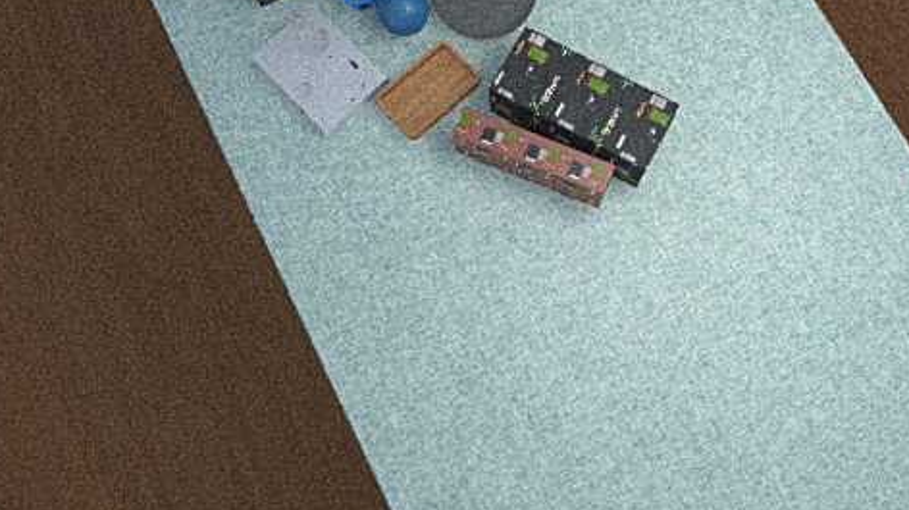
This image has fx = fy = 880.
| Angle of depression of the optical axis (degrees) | 78° |
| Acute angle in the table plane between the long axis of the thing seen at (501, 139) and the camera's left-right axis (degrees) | 23° |
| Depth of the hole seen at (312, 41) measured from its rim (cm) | 0.9 centimetres |
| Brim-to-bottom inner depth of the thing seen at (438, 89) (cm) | 1.3 centimetres |
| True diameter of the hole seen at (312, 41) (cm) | 4.2 centimetres |
